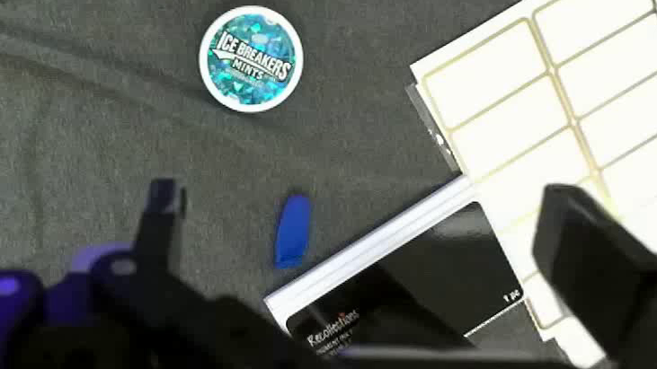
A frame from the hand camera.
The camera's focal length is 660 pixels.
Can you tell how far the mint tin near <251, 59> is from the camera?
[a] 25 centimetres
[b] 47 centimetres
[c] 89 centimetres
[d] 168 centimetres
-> b
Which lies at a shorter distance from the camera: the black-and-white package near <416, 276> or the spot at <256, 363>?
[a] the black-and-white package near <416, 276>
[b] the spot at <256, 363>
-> b
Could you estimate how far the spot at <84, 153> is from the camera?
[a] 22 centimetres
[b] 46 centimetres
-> b
